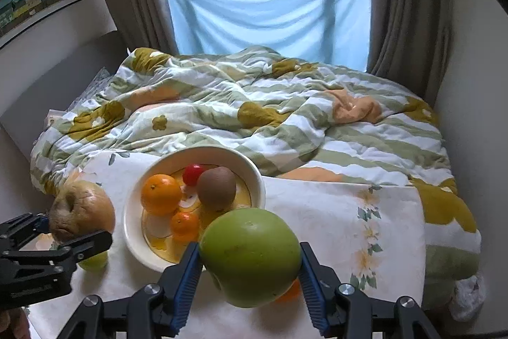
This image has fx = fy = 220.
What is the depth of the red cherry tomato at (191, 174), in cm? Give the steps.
Actual span ≈ 3.5 cm
Edges: (185, 185), (197, 164)
Span in the image = sqrt((197 - 185)^2 + (185 - 164)^2) = 24 px
Depth = focal length * actual span / span in the image = 220 * 3.5 / 24 = 32.1 cm
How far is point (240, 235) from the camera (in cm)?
9.2
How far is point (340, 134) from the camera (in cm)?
64.7
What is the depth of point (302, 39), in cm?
107.3
